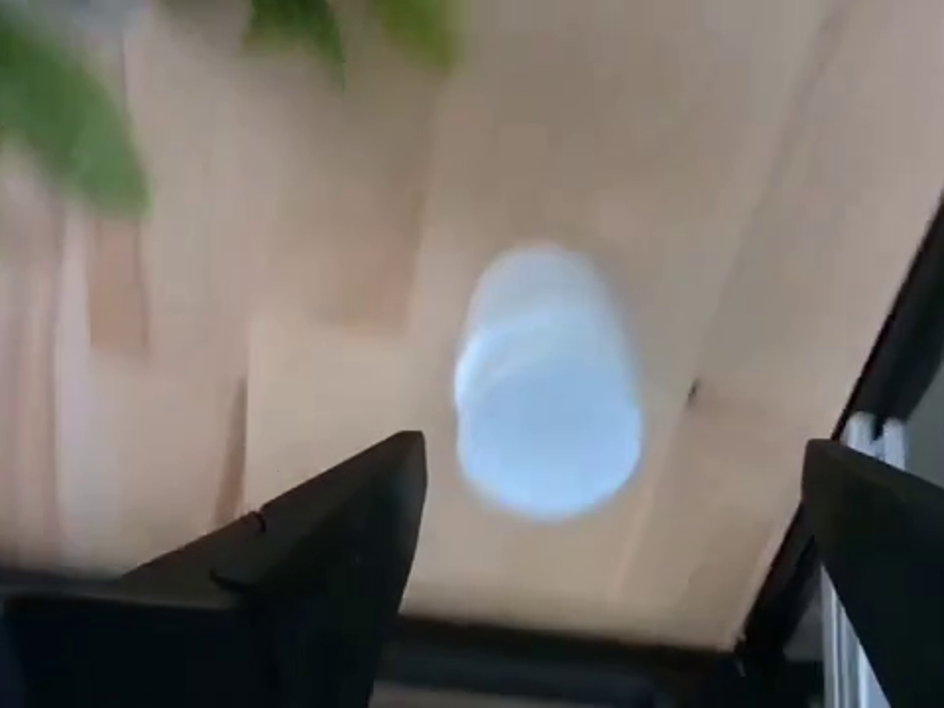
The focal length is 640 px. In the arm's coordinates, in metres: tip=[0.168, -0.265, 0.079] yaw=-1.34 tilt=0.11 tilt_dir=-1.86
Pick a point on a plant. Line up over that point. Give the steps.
Plant: pixel (18, 91)
Where the gripper would land: (606, 411)
Gap right in the picture ≈ -0.138 m
Gap up in the picture ≈ 0.061 m
Picture right, in the arm's axes = (cos(yaw), sin(yaw)) = (cos(-1.34), sin(-1.34)) = (0.229, -0.973)
Picture up, in the arm's axes = (-sin(yaw), cos(yaw)) = (0.973, 0.229)
Move = gap right · picture right + gap up · picture up = -0.138 · (0.229, -0.973) + 0.061 · (0.973, 0.229) = (0.028, 0.148) m
Goal = tip + move = (0.168, -0.265) + (0.028, 0.148) = (0.196, -0.117) m
Length of the move = √(0.028² + 0.148²) = 0.151 m
Already lined up (within 0.02 m)? 0.151 ≥ 0.02, so no
